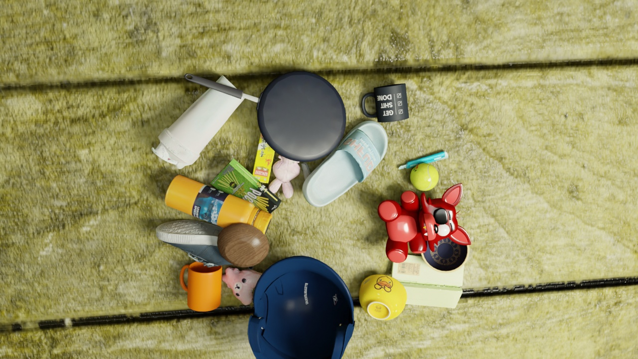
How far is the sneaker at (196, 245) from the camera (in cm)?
106.7
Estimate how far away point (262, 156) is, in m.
1.04
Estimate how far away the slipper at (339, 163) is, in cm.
103.4
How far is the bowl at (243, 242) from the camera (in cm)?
100.4
